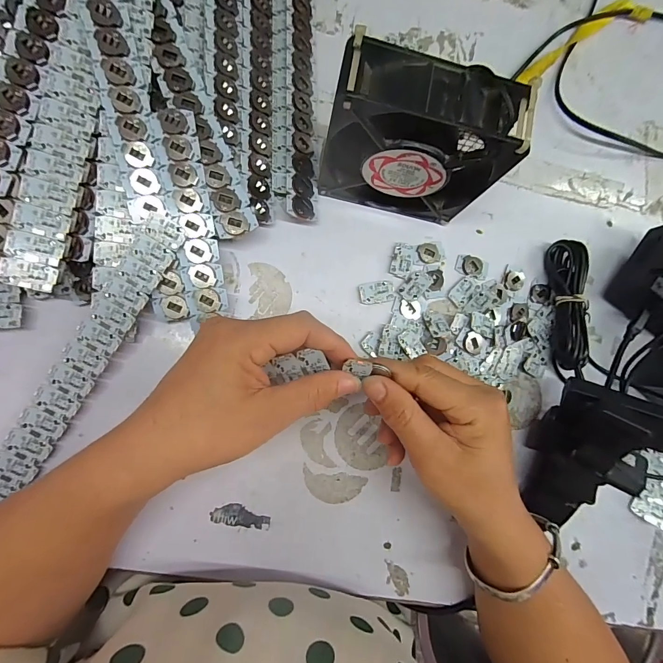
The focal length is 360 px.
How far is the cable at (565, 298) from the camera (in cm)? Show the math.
Opposite edges: (566, 239), (565, 370)
Actual span ≈ 11.5 cm
Span in the image = √((566 − 565)² + (370 − 239)²) = 131 px
Distance = focal length × actual span ÷ span in the image = 360 × 11.5 ÷ 131 = 31.6 cm
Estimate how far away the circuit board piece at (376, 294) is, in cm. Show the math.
Opposite edges: (358, 295), (395, 290)
Actual span ≈ 3.2 cm
Span in the image = √((395 − 358)² + (295 − 290)²) = 37 px
Distance = focal length × actual span ÷ span in the image = 360 × 3.2 ÷ 37 = 31.1 cm
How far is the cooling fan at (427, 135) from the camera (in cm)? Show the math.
Opposite edges: (333, 104), (528, 153)
Actual span ≈ 14.6 cm
Span in the image = √((528 − 333)² + (153 − 104)²) = 201 px
Distance = focal length × actual span ÷ span in the image = 360 × 14.6 ÷ 201 = 26.1 cm
